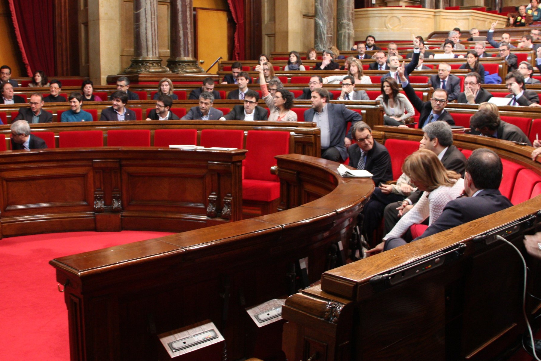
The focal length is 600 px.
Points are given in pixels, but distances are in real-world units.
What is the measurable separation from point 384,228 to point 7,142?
3.48 m

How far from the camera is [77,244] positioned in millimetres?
4661

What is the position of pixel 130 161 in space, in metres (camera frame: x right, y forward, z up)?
(-1.19, 5.01, 0.16)

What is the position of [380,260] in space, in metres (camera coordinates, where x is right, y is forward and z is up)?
(0.27, 1.48, -0.19)

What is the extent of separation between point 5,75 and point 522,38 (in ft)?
28.0

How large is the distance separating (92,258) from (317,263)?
1.17 m

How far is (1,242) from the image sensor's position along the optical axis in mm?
4655

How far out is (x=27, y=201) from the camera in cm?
490

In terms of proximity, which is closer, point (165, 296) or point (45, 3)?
point (165, 296)

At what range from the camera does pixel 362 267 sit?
142cm

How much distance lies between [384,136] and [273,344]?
3071 millimetres

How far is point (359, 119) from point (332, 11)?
8.20 m

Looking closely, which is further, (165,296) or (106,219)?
(106,219)

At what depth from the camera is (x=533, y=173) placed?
346cm

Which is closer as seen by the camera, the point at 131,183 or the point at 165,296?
the point at 165,296

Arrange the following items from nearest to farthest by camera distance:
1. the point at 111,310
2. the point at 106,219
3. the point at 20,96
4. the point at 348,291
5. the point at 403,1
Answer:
the point at 348,291, the point at 111,310, the point at 106,219, the point at 20,96, the point at 403,1

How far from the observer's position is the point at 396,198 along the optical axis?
4.25m

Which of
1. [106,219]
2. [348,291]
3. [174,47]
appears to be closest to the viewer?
[348,291]

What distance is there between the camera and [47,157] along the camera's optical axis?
15.9 feet

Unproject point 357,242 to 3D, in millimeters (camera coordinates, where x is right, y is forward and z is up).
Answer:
(475, 3331, -338)

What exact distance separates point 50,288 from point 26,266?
0.53m

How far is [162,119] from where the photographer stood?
6408mm

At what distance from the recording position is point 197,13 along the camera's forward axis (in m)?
13.6
